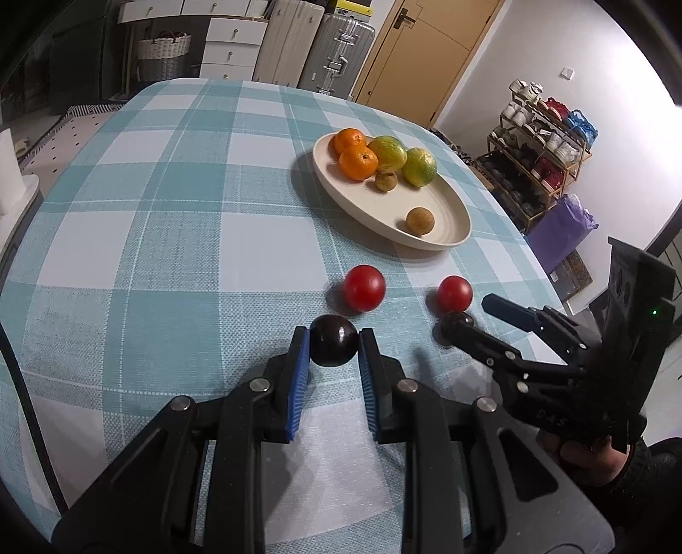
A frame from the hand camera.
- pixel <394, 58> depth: 183.7 cm
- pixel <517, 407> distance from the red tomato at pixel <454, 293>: 12.3 cm
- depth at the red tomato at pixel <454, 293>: 21.7 cm
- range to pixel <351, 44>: 126.0 cm
